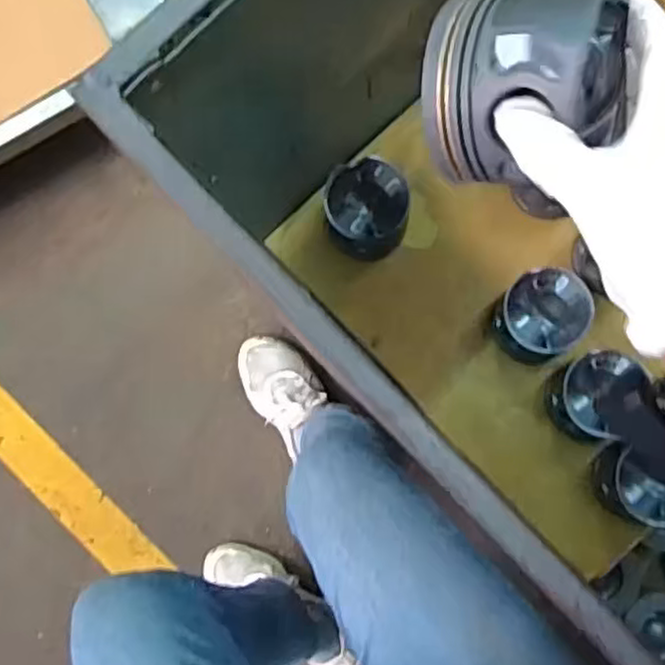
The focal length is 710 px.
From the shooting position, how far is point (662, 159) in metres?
0.325

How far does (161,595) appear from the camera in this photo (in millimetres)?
603

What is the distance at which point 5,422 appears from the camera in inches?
43.47

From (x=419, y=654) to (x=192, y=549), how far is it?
0.613m

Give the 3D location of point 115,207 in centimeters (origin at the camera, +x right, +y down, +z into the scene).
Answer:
(-33.2, -18.9, 111.7)

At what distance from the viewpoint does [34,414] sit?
3.623 feet

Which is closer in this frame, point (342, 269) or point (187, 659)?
point (187, 659)

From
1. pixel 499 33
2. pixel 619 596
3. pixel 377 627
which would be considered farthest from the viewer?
pixel 619 596

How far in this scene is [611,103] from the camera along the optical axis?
0.373 m

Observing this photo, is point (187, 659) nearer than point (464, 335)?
Yes

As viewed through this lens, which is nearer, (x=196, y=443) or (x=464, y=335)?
(x=464, y=335)

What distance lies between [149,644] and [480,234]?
1.732 ft

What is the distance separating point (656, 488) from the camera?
2.307ft

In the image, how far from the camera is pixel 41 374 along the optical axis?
1118 mm

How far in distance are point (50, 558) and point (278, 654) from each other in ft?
1.922

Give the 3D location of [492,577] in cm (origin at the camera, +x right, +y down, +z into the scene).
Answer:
(11.9, 18.3, 51.3)

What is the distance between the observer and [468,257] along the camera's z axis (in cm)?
79.1

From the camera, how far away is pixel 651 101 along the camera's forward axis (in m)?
0.333

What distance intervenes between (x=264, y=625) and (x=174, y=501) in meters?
0.359

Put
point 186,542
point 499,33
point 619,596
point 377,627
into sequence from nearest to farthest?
point 499,33 < point 377,627 < point 619,596 < point 186,542

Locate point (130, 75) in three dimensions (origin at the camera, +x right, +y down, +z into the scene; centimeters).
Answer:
(-12.4, -15.6, 45.3)

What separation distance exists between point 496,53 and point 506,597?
0.368m
